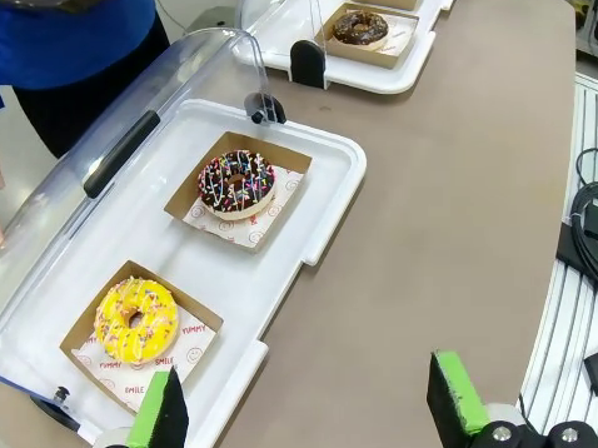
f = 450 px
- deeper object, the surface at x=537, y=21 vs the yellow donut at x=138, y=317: the surface at x=537, y=21
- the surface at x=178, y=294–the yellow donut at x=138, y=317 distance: 5.9 centimetres
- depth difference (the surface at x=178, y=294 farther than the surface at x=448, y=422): 35.2 centimetres
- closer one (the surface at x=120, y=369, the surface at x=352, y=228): the surface at x=120, y=369
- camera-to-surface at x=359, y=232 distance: 52.3 centimetres
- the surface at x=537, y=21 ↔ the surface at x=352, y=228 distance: 61.4 centimetres
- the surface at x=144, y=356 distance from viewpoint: 42.8 centimetres
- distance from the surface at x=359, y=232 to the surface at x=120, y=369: 31.1 centimetres
